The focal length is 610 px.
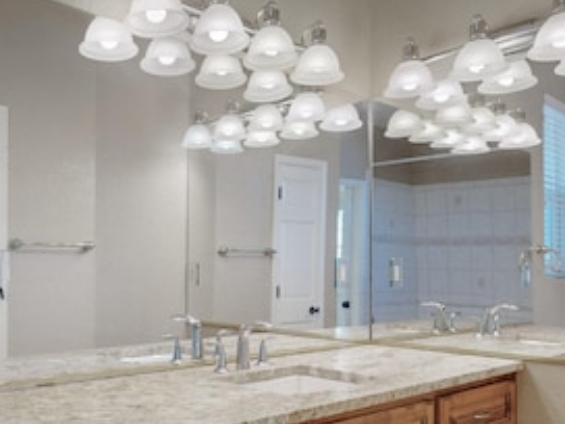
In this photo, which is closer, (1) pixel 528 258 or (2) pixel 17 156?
(2) pixel 17 156

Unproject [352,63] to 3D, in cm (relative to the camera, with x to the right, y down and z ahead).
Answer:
(30, -64, 277)

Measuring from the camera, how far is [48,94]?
1.72 meters

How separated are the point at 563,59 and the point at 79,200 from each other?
1651 millimetres

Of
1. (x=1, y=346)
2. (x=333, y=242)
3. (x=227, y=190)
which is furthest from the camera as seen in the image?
(x=333, y=242)

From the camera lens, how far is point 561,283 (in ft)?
7.39

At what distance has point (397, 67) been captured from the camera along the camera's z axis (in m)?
2.57

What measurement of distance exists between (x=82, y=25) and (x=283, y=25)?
36.3 inches

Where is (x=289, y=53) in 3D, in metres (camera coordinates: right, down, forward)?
(0.02, -0.54, 2.19)

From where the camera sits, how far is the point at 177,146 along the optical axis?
6.75ft

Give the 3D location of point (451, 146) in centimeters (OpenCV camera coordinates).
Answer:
(69, -26, 259)

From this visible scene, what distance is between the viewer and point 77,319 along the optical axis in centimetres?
171

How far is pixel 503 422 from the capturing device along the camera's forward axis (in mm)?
2109

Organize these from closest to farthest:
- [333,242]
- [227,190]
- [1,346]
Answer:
[1,346]
[227,190]
[333,242]

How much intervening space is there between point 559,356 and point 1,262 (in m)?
1.82

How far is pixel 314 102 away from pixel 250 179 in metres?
0.44

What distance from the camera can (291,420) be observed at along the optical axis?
4.55 feet

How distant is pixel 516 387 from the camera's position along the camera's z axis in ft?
7.17

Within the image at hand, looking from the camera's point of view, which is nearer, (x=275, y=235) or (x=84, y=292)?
(x=84, y=292)

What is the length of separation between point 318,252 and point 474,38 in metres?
0.99

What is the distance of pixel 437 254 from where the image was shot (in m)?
2.63

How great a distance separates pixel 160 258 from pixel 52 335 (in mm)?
436
